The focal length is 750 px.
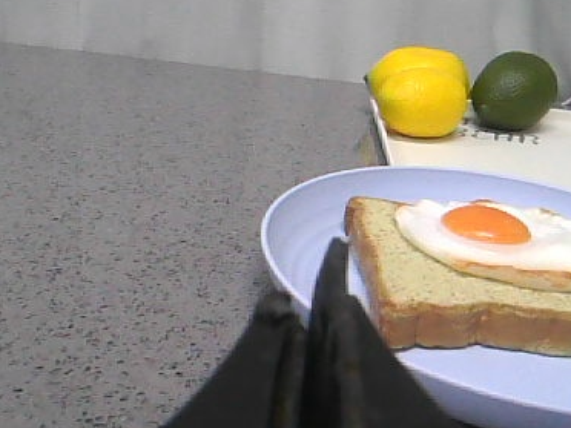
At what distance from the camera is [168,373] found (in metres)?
0.28

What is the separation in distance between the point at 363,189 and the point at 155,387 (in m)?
0.18

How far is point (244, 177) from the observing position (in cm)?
48.5

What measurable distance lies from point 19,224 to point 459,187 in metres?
0.24

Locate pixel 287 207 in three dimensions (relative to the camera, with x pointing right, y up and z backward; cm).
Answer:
(0.1, 0.3, -36.6)

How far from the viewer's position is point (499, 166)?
552 mm

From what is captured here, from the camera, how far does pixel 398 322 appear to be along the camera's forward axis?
294 millimetres

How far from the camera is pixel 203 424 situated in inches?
3.03

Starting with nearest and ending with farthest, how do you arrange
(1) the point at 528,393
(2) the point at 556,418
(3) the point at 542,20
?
(2) the point at 556,418
(1) the point at 528,393
(3) the point at 542,20

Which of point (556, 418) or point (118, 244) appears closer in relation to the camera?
point (556, 418)

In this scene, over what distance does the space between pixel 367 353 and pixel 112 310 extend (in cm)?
23.9

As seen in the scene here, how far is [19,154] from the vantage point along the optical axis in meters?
0.48

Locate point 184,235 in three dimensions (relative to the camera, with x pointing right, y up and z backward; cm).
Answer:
(-5.2, -1.1, -39.3)

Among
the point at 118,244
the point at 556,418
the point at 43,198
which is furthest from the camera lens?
the point at 43,198

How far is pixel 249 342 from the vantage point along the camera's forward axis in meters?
0.10

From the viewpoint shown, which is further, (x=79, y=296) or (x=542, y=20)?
(x=542, y=20)

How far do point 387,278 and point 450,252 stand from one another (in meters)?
0.03

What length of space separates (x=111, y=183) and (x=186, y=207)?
2.15 inches

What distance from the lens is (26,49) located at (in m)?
0.76

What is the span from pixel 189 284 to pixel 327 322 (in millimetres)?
245

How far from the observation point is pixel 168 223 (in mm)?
405

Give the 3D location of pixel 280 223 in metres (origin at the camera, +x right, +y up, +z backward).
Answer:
(-0.002, -0.004, -0.354)

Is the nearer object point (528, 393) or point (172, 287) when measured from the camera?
point (528, 393)
